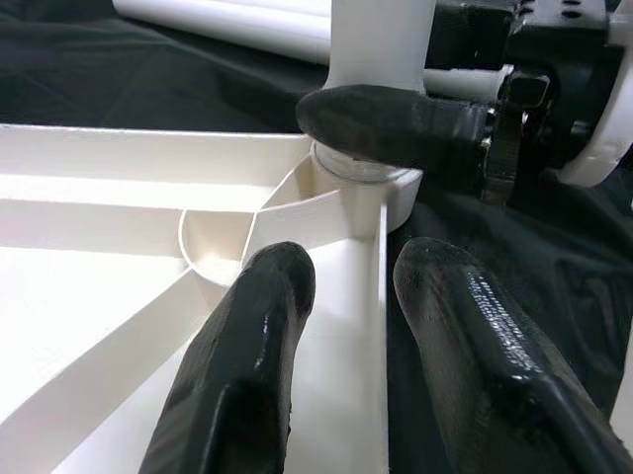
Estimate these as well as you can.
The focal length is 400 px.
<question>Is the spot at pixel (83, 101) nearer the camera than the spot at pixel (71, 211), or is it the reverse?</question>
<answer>The spot at pixel (71, 211)</answer>
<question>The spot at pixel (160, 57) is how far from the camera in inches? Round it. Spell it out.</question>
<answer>Eleven inches</answer>
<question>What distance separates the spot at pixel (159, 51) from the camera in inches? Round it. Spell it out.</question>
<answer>Eleven inches</answer>
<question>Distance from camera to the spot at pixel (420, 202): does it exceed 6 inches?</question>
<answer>Yes</answer>
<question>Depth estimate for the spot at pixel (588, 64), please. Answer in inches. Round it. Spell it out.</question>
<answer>Five inches</answer>
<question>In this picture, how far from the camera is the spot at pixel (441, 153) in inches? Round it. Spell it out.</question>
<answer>Five inches</answer>
